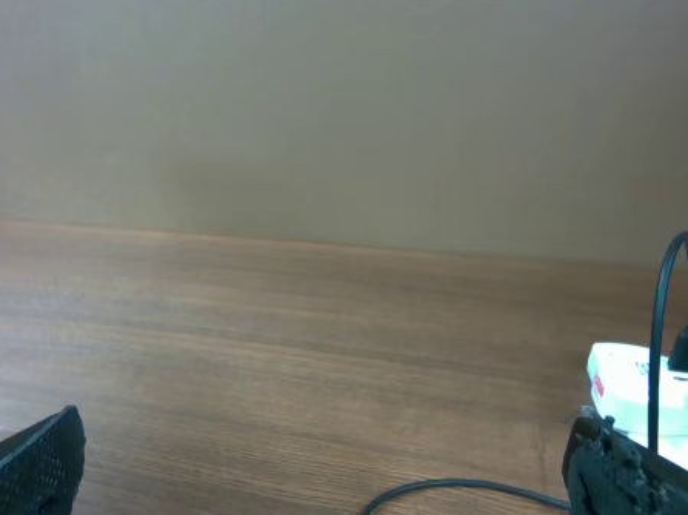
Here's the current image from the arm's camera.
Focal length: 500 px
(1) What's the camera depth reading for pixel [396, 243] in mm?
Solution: It's 647 mm away.
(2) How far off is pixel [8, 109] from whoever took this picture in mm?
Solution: I'd estimate 668 mm.
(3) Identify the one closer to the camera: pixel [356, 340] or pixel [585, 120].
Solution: Closer: pixel [356, 340]
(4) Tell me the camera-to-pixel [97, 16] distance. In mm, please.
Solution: I'd estimate 593 mm.
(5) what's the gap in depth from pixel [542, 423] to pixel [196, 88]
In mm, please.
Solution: I'd say 247 mm.
